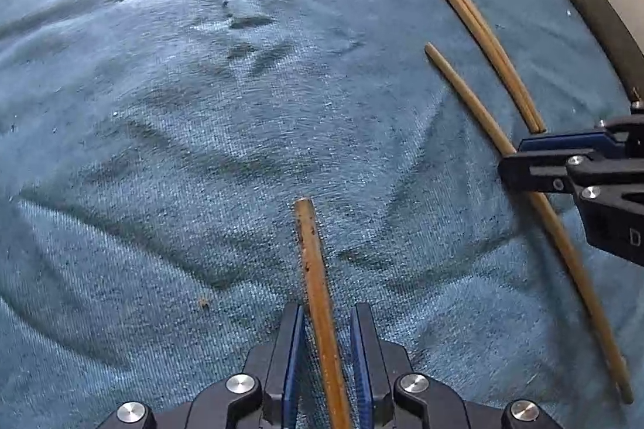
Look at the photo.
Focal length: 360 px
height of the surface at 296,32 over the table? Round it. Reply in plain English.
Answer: The surface at 296,32 is 0 inches above the table.
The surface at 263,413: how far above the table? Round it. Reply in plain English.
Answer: The surface at 263,413 is 2 inches above the table.
